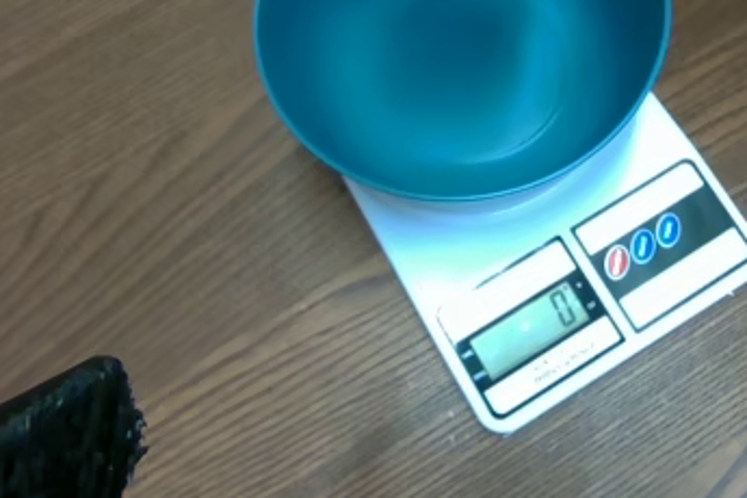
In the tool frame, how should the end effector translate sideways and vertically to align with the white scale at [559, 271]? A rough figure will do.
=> Right by 0.04 m, down by 0.12 m
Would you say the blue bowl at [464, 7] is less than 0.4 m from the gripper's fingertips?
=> Yes
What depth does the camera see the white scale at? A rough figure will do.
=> 0.32 m
